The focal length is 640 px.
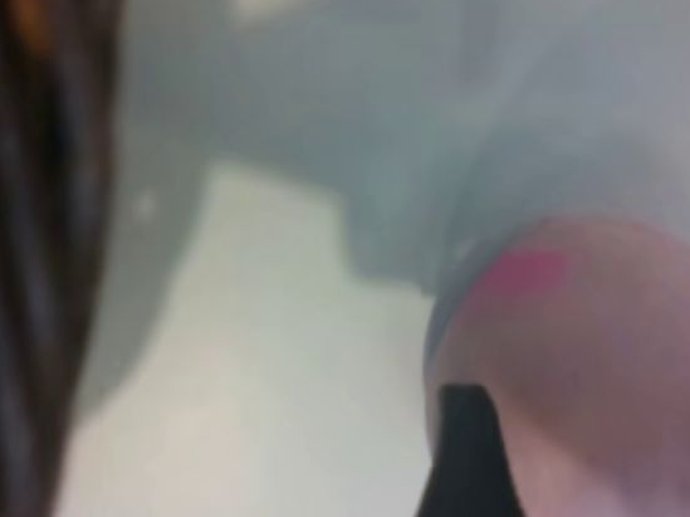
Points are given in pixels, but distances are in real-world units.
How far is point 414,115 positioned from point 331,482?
113 millimetres

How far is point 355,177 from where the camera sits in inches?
7.25

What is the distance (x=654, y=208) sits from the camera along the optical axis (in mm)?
192

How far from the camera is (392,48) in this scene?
179 mm

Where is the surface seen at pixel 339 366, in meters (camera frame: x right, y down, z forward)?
(-0.001, 0.032, 0.193)

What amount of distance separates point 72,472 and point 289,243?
0.303 feet

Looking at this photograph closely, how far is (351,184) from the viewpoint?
0.605 feet

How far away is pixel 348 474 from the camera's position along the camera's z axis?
199mm

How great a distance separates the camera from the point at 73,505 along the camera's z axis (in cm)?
19.4

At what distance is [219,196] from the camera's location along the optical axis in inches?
7.17

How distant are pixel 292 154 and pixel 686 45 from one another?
0.386 feet

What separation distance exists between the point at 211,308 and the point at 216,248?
18 mm

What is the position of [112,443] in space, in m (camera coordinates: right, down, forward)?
(-0.068, 0.054, 0.192)

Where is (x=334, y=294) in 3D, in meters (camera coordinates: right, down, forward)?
(-0.003, 0.011, 0.190)

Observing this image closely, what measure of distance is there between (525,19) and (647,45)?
1.44 inches

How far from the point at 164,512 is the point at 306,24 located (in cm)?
14.8

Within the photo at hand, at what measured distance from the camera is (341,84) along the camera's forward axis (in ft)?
0.59

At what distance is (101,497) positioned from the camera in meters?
0.20
